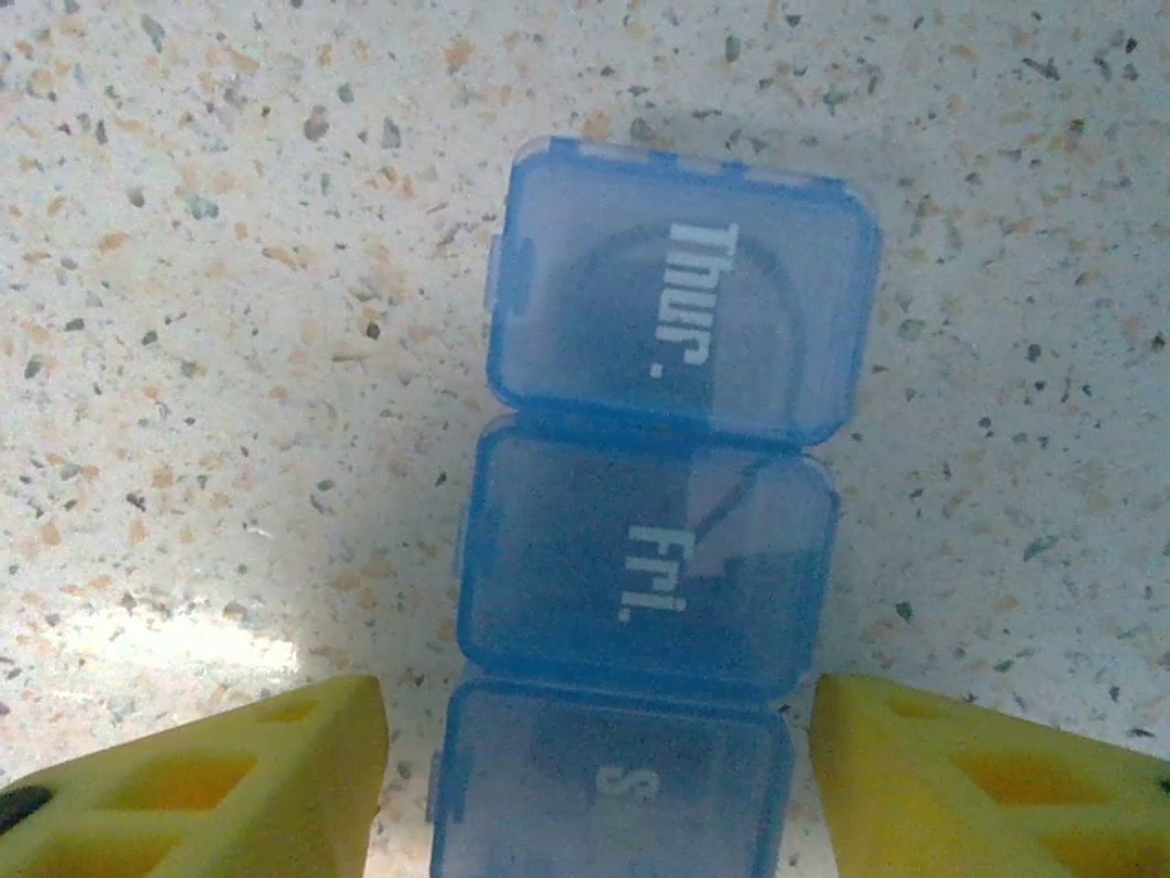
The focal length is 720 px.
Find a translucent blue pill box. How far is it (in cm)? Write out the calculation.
Pixel: (691, 293)
Endpoints: (492, 267), (867, 319)
Size in pixels = √((867 - 492)² + (319 - 267)²) = 379 px
Real size ≈ 4.1 cm
Depth = focal length · real size / size in pixels = 720 · 4.1 / 379 = 7.8 cm
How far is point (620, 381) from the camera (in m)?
0.077
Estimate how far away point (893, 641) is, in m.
0.102
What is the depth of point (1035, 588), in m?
0.101
